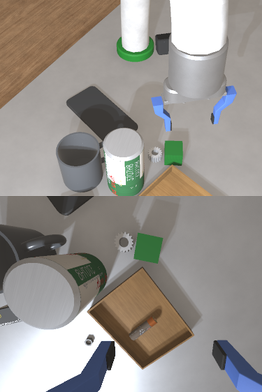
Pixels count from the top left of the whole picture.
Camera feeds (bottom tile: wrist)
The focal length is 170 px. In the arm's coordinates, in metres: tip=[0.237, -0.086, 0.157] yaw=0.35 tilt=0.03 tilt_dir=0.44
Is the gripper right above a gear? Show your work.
Gear: pixel (118, 242)
Spot straight below the gripper: (152, 287)
Error right in the image ≈ -0.046 m
Error up in the image ≈ 0.067 m
Image right, in the arm's axes = (cos(yaw), sin(yaw)) = (cos(0.35), sin(0.35)) = (0.939, 0.343)
Image up, in the arm's axes = (-sin(yaw), cos(yaw)) = (-0.343, 0.939)
Move = error right × image right + error up × image up = -0.046 × (0.939, 0.343) + 0.067 × (-0.343, 0.939) = (-0.066, 0.047) m
New position = tip + move = (0.237, -0.086) + (-0.066, 0.047) = (0.171, -0.039) m
Distance to move = √((-0.066)² + 0.047²) = 0.081 m
Lined up (within 0.02 m)? 0.081 ≥ 0.02, so no
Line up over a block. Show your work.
Block: pixel (147, 247)
Spot straight below the gripper: (152, 287)
Error right in the image ≈ -0.006 m
Error up in the image ≈ 0.060 m
Image right, in the arm's axes = (cos(yaw), sin(yaw)) = (cos(0.35), sin(0.35)) = (0.939, 0.343)
Image up, in the arm's axes = (-sin(yaw), cos(yaw)) = (-0.343, 0.939)
Move = error right × image right + error up × image up = -0.006 × (0.939, 0.343) + 0.060 × (-0.343, 0.939) = (-0.026, 0.054) m
New position = tip + move = (0.237, -0.086) + (-0.026, 0.054) = (0.211, -0.032) m
Distance to move = √((-0.026)² + 0.054²) = 0.060 m
Lined up already (within 0.02 m)? 0.060 ≥ 0.02, so no
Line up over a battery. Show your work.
Battery: pixel (142, 328)
Spot straight below the gripper: (152, 287)
Error right in the image ≈ -0.016 m
Error up in the image ≈ -0.063 m
Image right, in the arm's axes = (cos(yaw), sin(yaw)) = (cos(0.35), sin(0.35)) = (0.939, 0.343)
Image up, in the arm's axes = (-sin(yaw), cos(yaw)) = (-0.343, 0.939)
Move = error right × image right + error up × image up = -0.016 × (0.939, 0.343) + (-0.063) × (-0.343, 0.939) = (0.007, -0.065) m
New position = tip + move = (0.237, -0.086) + (0.007, -0.065) = (0.244, -0.151) m
Distance to move = √(0.007² + (-0.065)²) = 0.065 m
Lined up already (within 0.02 m)? 0.065 ≥ 0.02, so no
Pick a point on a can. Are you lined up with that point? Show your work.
Can: pixel (53, 288)
Spot straight below the gripper: (152, 287)
Error right in the image ≈ -0.087 m
Error up in the image ≈ 0.029 m
Image right, in the arm's axes = (cos(yaw), sin(yaw)) = (cos(0.35), sin(0.35)) = (0.939, 0.343)
Image up, in the arm's axes = (-sin(yaw), cos(yaw)) = (-0.343, 0.939)
Move = error right × image right + error up × image up = -0.087 × (0.939, 0.343) + 0.029 × (-0.343, 0.939) = (-0.092, -0.003) m
New position = tip + move = (0.237, -0.086) + (-0.092, -0.003) = (0.145, -0.089) m
Distance to move = √((-0.092)² + (-0.003)²) = 0.092 m
Lined up (within 0.02 m)? 0.092 ≥ 0.02, so no
